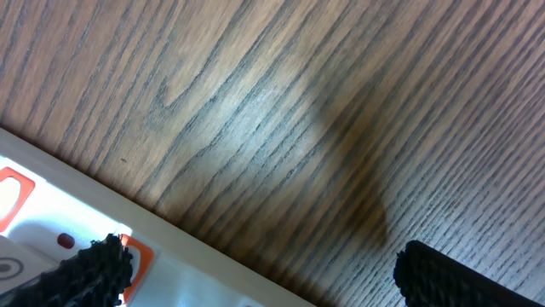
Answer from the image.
point column 104, row 147 z distance from camera (inches): 4.8
point column 359, row 43 z distance from camera (inches): 4.1
point column 403, row 164 z distance from camera (inches): 4.2
